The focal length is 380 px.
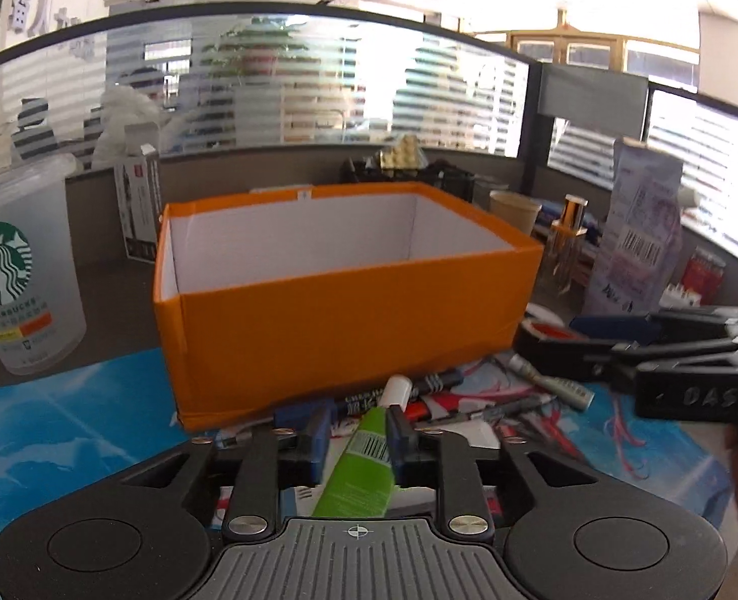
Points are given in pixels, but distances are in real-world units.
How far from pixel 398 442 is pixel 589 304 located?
0.39 meters

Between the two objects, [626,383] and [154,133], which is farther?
[154,133]

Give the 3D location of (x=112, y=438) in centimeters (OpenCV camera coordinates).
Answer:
(-18.0, 9.4, 20.6)

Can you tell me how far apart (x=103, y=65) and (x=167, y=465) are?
524mm

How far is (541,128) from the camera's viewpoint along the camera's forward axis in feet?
2.15

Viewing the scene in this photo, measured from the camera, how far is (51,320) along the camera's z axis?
0.812 ft

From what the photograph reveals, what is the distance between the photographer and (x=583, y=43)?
3.08 metres

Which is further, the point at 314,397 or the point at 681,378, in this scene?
the point at 314,397

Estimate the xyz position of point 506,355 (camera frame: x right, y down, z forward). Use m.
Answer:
(0.127, 0.049, 0.328)

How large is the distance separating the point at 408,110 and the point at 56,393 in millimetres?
600

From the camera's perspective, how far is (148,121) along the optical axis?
399mm

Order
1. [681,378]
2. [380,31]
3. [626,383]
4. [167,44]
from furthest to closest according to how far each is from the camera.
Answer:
[380,31] → [167,44] → [626,383] → [681,378]

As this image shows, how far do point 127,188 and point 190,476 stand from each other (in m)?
0.45

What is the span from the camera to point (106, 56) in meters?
0.32

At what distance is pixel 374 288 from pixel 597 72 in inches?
25.09

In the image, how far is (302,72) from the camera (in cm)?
45.9

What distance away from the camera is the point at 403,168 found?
0.56m

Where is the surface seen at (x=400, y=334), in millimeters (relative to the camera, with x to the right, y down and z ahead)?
(21, 23, 252)

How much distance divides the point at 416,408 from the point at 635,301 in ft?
0.88

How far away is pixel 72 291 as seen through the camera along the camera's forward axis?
0.28m

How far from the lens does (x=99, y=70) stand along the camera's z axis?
0.33m

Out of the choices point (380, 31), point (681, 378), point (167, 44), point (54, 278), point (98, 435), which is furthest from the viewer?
point (380, 31)

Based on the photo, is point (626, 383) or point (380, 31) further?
point (380, 31)
